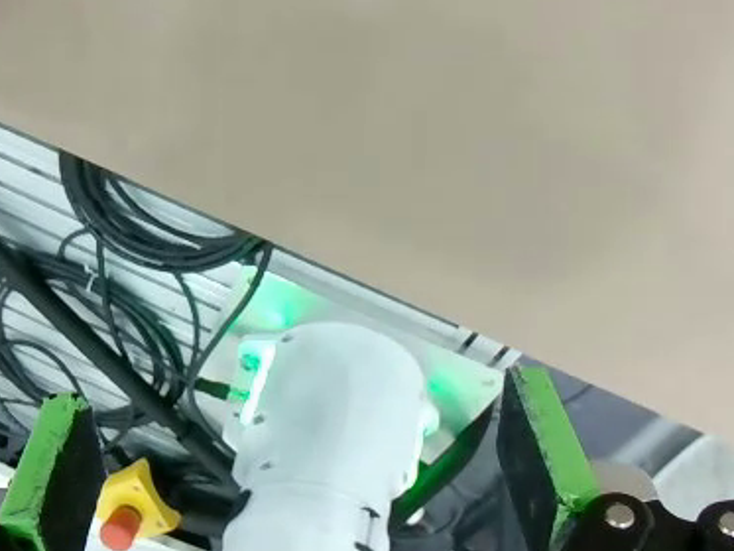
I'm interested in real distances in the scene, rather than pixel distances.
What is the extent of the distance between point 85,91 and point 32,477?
257 millimetres

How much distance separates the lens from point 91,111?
320mm

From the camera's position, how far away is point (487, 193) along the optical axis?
1.061 feet

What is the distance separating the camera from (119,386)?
679 mm

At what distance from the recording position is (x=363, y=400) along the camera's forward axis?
0.536m

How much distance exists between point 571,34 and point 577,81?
0.069 ft

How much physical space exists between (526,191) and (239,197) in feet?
0.451

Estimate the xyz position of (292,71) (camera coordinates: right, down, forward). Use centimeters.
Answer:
(-3.1, -8.7, 29.6)

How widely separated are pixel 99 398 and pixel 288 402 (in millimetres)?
275

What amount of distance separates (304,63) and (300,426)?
0.968 feet

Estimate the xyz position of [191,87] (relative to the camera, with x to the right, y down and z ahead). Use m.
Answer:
(-0.078, -0.085, 0.306)

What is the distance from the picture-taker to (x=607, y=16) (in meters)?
0.263

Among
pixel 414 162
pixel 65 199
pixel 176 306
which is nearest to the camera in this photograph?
pixel 414 162

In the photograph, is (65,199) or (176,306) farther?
(176,306)

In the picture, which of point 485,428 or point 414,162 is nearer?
point 414,162

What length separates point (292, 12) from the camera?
0.279 metres

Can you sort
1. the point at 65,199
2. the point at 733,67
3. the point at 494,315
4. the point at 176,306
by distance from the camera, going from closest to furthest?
1. the point at 733,67
2. the point at 494,315
3. the point at 65,199
4. the point at 176,306

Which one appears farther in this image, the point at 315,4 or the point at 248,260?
the point at 248,260

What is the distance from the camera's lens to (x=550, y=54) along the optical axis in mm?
277

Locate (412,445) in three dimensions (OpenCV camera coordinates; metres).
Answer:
(0.038, 0.136, 0.562)

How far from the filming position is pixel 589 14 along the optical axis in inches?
10.39

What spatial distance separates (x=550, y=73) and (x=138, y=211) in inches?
14.16

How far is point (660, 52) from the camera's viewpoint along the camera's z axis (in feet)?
0.882
